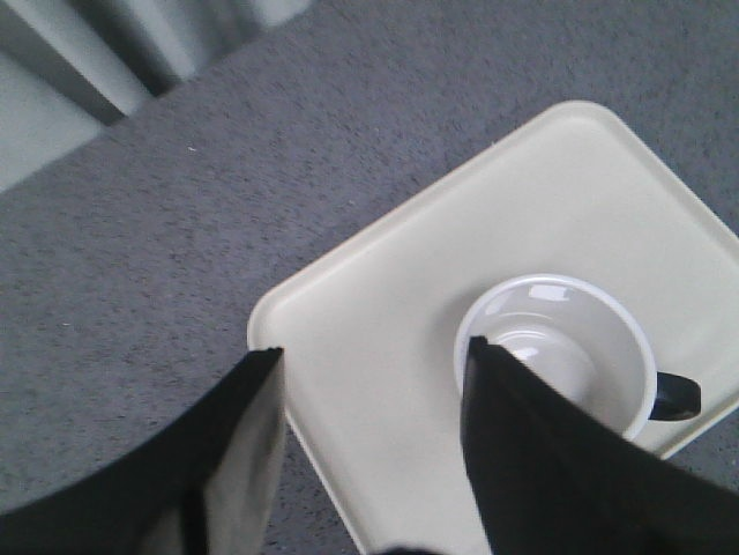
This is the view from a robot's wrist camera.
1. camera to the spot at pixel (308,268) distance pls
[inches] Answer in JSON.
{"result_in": 15}
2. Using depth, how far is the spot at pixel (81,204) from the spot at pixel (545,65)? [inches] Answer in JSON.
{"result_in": 15}
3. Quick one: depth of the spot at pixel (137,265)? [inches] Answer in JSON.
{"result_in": 17}
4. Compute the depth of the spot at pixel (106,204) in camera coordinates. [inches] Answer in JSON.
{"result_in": 18}
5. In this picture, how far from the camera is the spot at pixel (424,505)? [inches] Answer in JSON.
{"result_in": 13}
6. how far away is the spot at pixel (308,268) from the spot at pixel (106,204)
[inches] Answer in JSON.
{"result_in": 7}
